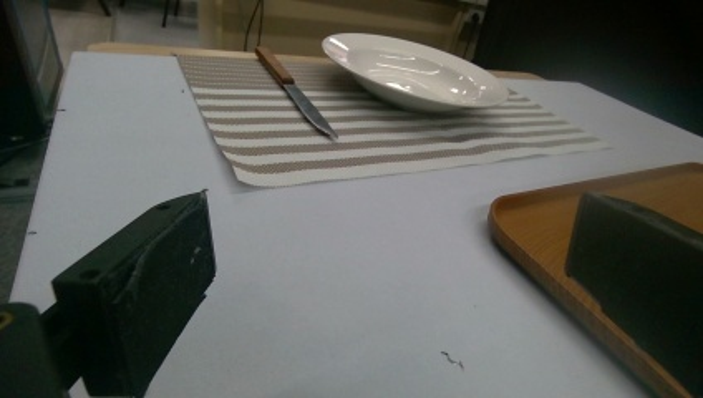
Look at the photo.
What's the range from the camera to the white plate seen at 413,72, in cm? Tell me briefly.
It's roughly 45.2 cm from the lens.

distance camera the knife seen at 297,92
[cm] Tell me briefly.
About 34.1 cm from the camera.

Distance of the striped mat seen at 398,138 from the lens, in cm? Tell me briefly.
Looks like 31.7 cm.

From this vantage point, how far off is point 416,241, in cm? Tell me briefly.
About 21.1 cm.

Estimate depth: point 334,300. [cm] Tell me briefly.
Around 16.5 cm.

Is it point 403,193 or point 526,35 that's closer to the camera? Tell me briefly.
Pretty sure it's point 403,193.

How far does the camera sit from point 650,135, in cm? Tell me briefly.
It's roughly 50.8 cm from the lens.

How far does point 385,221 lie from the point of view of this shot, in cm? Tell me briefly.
Looks like 22.0 cm.

